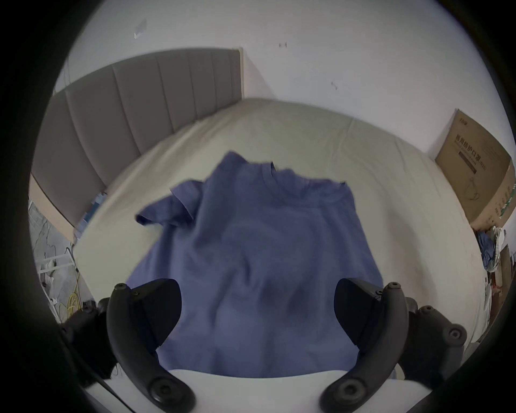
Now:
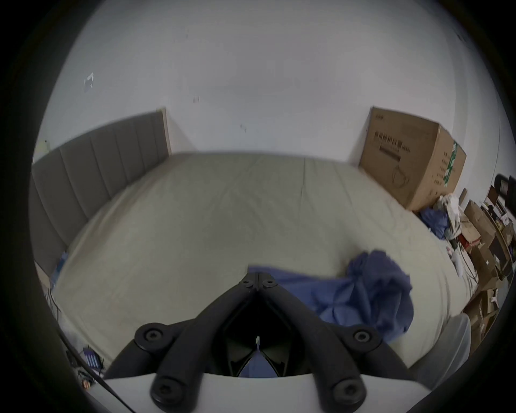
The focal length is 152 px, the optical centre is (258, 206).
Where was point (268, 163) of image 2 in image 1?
[365, 129]
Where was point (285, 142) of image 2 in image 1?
[373, 113]
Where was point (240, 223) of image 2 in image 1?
[370, 188]
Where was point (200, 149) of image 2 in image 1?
[280, 97]
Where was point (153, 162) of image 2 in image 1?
[225, 102]
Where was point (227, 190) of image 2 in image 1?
[339, 145]
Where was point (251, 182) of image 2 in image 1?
[360, 144]
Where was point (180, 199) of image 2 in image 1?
[284, 141]
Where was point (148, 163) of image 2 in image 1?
[219, 102]
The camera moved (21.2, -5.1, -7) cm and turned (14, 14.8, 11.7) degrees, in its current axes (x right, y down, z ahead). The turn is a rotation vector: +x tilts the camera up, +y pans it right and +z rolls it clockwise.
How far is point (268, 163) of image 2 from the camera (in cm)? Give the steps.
In image 1: (365, 129)
Lens distortion: too large to triangulate
Depth by eye ≈ 77.5 cm
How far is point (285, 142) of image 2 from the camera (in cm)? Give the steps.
In image 1: (373, 113)
Lens distortion: too large to triangulate
Depth by eye ≈ 101.1 cm
